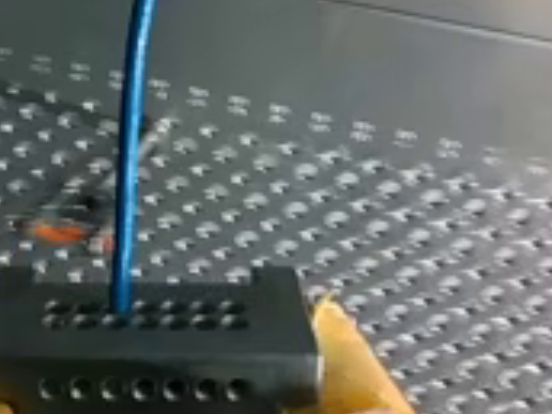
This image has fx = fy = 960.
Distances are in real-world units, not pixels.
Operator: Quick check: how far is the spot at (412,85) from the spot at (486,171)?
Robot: Straight line: 5.3 cm.
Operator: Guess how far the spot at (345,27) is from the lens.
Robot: Somewhere near 45.4 cm.
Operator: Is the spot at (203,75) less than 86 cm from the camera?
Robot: Yep
